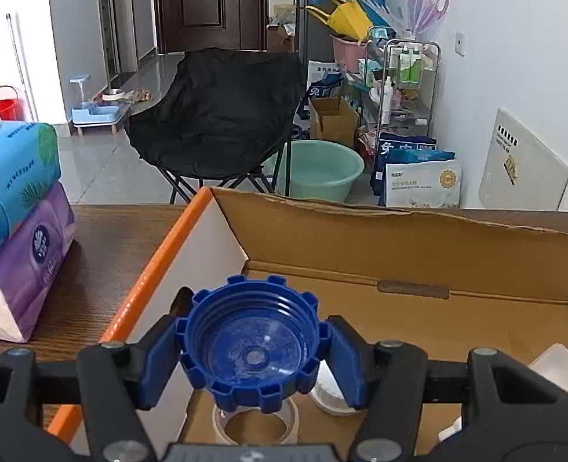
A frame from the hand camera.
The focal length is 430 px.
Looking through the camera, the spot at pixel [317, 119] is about 82.4in away.
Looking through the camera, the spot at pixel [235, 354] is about 5.6in away.
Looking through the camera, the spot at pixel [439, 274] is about 12.6in away.
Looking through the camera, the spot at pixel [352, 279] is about 13.2in away.
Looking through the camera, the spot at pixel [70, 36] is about 91.7in away.
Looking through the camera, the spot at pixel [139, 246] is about 14.5in away.
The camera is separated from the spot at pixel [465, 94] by 58.8in.
